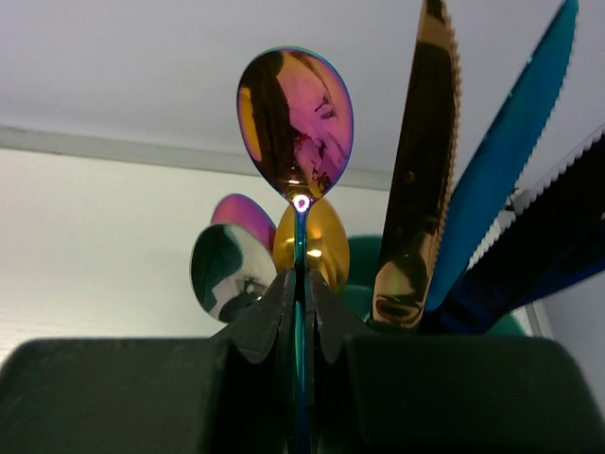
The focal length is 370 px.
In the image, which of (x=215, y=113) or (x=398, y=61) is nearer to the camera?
(x=398, y=61)

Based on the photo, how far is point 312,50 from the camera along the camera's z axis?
26.3cm

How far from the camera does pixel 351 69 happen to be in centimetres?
27.6

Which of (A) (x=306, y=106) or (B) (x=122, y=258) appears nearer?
(A) (x=306, y=106)

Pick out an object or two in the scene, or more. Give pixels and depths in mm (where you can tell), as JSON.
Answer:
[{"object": "silver spoon", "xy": [222, 274], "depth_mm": 153}, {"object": "teal knife", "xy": [501, 161]}, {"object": "iridescent spoon", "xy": [295, 123], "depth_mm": 126}, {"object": "teal caddy", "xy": [364, 260], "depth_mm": 212}, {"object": "pink spoon", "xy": [241, 218], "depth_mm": 161}, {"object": "copper knife", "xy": [421, 170]}]

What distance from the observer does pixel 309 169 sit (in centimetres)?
13.2

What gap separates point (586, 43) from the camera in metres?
0.26

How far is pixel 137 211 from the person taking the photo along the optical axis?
0.29 metres

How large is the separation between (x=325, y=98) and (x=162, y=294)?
0.646ft

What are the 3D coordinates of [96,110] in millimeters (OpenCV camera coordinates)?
(-170, -97, 310)

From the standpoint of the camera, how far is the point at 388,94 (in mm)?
293

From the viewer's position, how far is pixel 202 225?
295 millimetres

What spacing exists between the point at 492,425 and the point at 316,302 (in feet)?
0.25

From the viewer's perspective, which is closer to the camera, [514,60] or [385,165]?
[514,60]

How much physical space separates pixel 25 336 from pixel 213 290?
165 millimetres

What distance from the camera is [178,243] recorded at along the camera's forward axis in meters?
0.28

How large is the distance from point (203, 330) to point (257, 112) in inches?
6.96

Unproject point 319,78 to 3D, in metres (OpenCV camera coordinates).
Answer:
(0.006, -0.048, 0.122)
